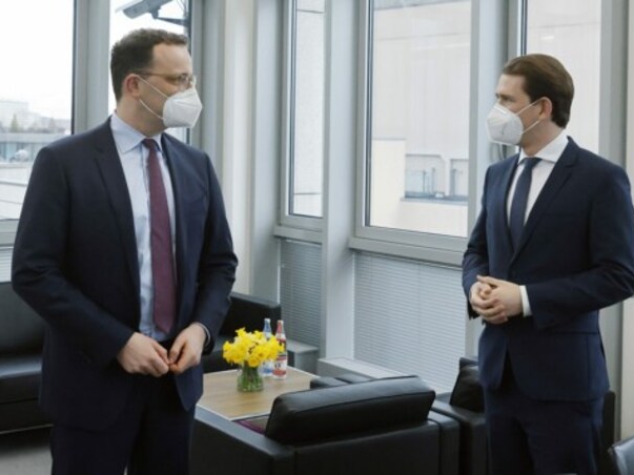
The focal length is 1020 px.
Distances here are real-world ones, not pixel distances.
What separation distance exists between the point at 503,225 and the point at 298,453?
1086 millimetres

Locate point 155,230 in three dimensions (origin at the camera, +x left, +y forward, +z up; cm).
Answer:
(38, 237, 2)

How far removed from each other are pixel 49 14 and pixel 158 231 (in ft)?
15.2

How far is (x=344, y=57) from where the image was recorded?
6166mm

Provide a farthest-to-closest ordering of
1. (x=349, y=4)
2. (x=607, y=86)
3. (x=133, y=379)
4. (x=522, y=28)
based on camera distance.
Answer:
(x=349, y=4) → (x=522, y=28) → (x=607, y=86) → (x=133, y=379)

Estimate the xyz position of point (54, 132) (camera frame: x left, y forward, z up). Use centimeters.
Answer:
(169, 659, 67)

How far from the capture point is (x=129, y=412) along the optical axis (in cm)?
233

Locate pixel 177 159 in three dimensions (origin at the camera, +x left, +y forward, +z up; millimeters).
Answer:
(340, 2487, 190)

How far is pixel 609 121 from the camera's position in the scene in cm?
429

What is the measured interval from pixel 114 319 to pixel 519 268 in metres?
1.02

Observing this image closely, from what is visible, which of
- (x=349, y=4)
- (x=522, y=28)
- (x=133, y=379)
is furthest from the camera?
(x=349, y=4)

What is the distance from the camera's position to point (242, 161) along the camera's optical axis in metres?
6.86

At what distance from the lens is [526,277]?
2585 millimetres

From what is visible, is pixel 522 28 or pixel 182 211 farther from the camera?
pixel 522 28

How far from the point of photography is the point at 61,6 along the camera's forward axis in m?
6.60

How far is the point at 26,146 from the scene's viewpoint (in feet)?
21.3

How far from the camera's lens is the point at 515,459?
2.59 m

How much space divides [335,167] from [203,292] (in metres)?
3.70

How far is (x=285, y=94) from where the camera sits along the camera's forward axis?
6.85 m

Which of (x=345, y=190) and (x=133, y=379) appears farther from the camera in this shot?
(x=345, y=190)

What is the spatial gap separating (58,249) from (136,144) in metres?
0.31

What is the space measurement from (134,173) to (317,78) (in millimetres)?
4385

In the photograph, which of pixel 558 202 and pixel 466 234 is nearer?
pixel 558 202
